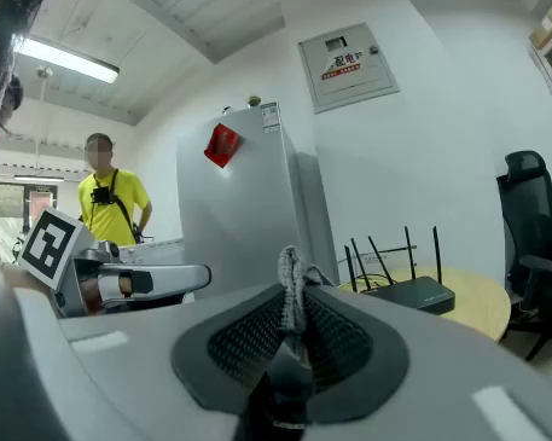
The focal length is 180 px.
Distance from camera: which is greater, the router at 418,294 or the grey cloth at 292,289?

The router.

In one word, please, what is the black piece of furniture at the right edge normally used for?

Sitting

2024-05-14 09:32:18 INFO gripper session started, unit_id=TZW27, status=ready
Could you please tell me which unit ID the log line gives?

TZW27

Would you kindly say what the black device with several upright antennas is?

A Wi-Fi router

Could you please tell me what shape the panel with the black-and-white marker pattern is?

The marker panel is square.

How far is point 168,302 from me, looking through this camera?

17.7 centimetres.

